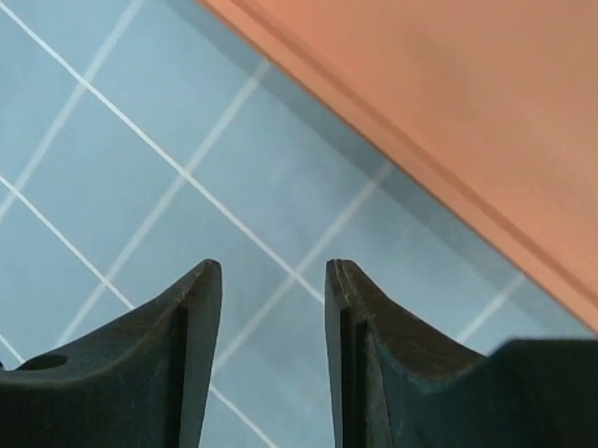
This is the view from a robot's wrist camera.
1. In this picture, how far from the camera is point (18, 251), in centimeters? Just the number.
31.1
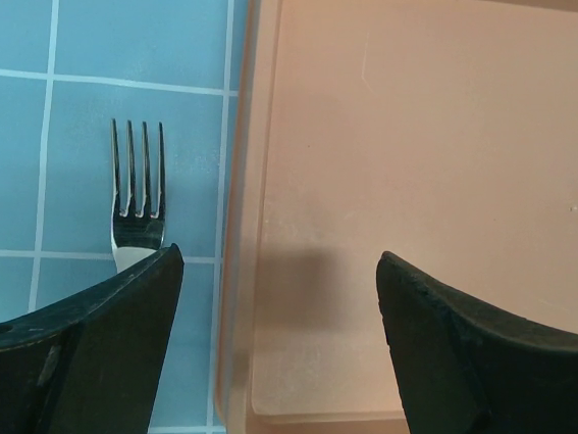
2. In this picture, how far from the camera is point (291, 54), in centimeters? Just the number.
18.5
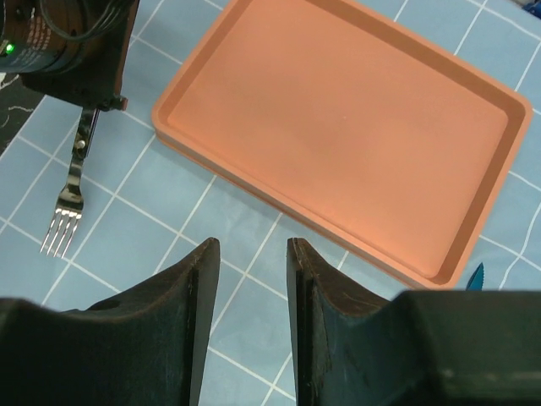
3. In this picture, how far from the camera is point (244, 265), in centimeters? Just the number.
34.8
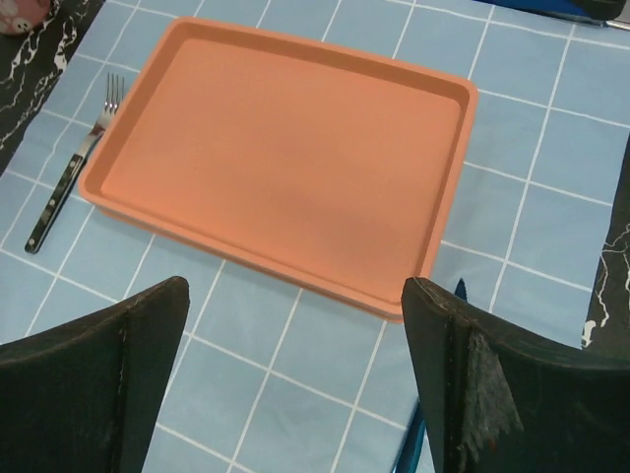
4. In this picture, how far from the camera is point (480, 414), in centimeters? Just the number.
8.5
